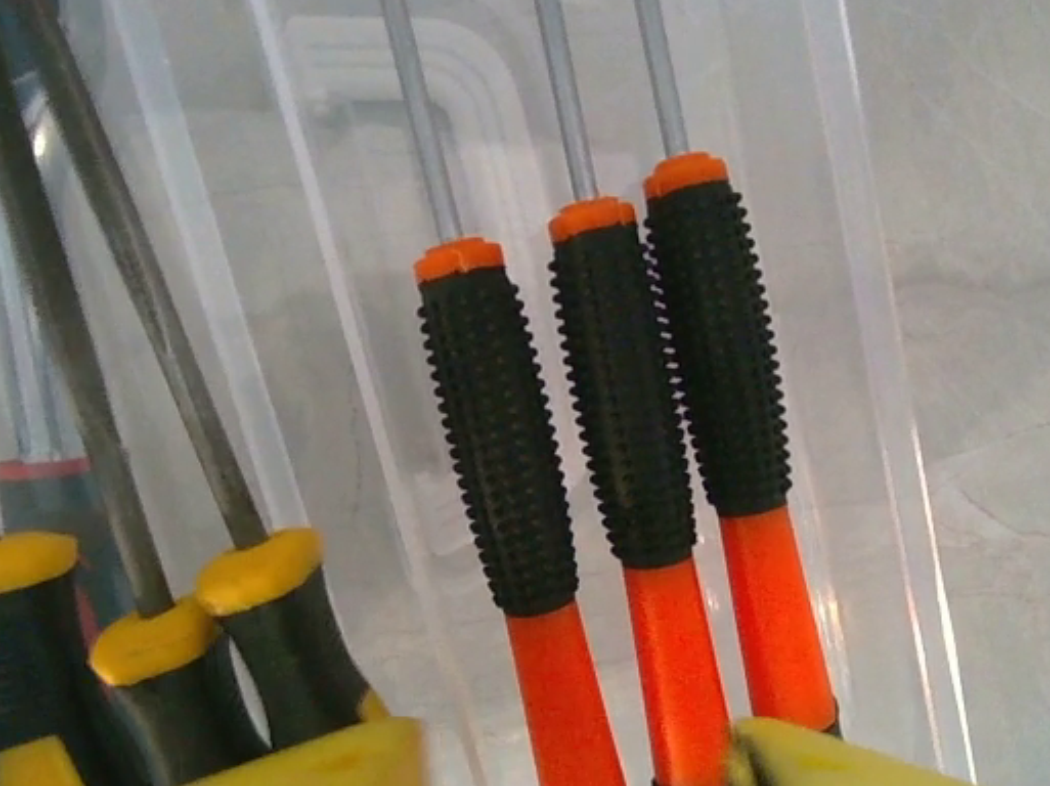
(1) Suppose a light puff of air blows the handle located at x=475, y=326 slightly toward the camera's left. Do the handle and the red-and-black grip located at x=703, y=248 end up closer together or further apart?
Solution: further apart
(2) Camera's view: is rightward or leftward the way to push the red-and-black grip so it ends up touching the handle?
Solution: leftward
